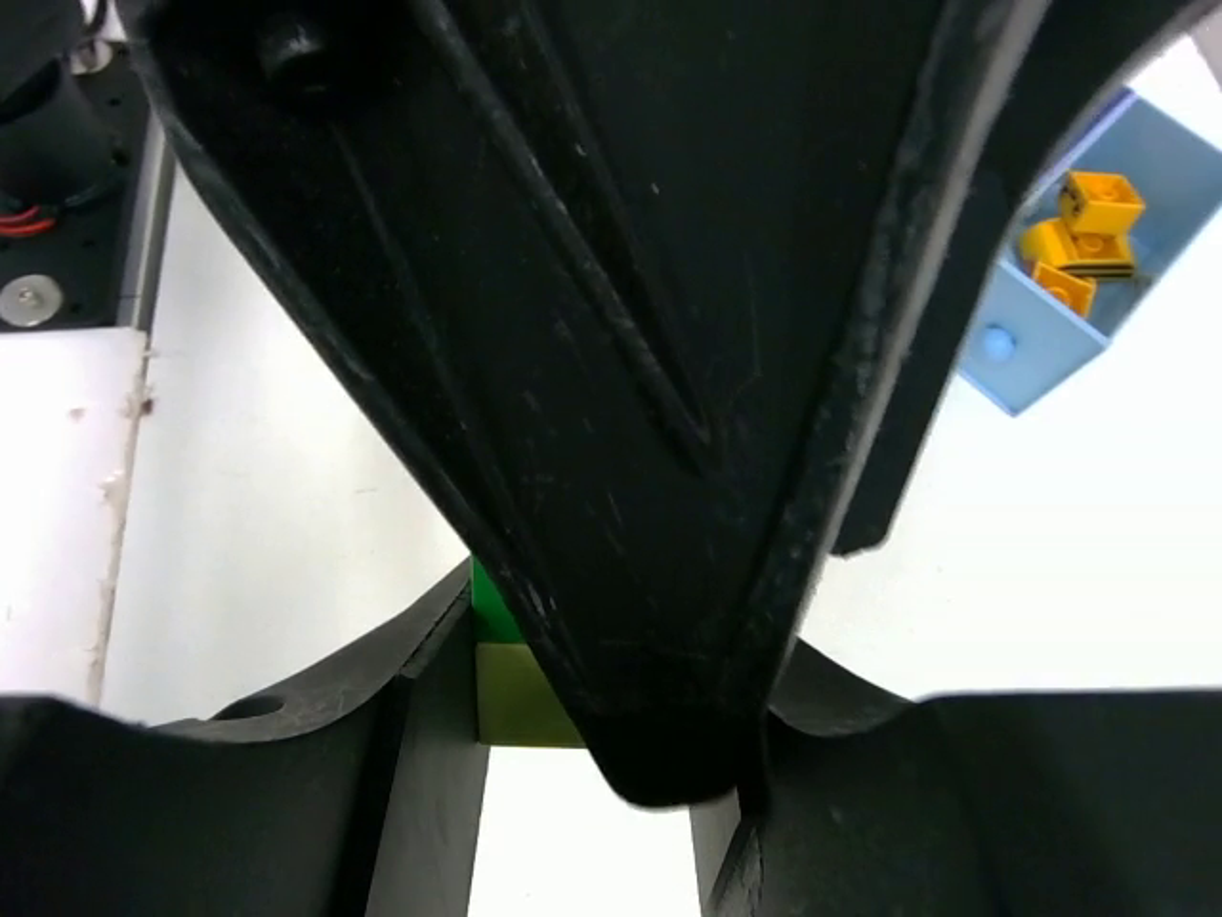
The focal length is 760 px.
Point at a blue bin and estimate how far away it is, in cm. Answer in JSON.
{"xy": [1024, 344], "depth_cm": 37.0}
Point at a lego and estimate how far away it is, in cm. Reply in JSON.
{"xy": [1096, 201], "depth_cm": 40.8}
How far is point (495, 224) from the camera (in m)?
0.062
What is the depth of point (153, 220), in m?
0.409
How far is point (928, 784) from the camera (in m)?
0.033
